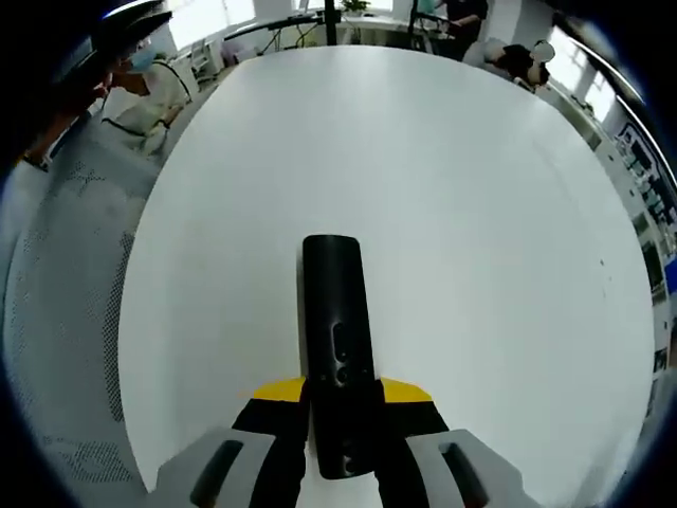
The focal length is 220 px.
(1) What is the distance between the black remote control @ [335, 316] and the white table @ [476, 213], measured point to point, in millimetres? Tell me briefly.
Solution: Looks like 160 millimetres.
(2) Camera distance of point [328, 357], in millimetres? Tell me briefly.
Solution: Close to 110 millimetres.
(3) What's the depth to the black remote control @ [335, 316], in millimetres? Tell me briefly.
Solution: About 118 millimetres from the camera.
